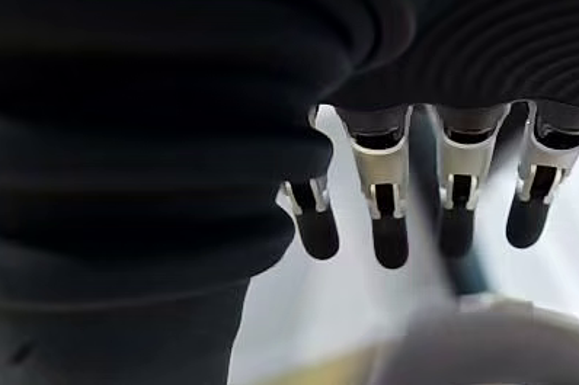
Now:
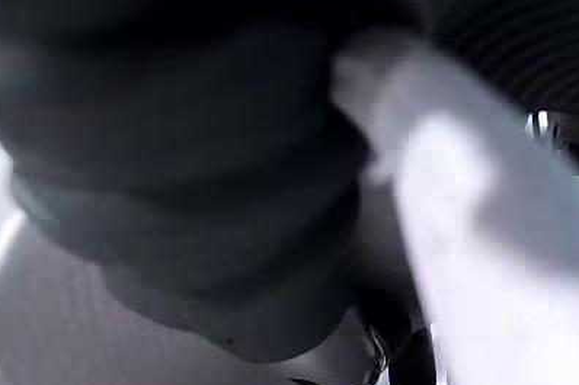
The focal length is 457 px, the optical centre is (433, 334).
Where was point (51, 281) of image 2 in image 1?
out of view
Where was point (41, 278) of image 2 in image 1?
out of view
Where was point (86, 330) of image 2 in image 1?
out of view
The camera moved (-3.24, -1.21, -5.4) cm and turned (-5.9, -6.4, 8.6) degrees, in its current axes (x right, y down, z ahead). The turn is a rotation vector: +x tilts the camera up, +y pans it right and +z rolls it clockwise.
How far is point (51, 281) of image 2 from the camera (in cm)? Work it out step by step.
In image 1: out of view, so can't triangulate
Depth ≈ 10.1 cm
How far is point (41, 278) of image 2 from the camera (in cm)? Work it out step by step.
In image 1: out of view, so can't triangulate
Depth ≈ 10.0 cm
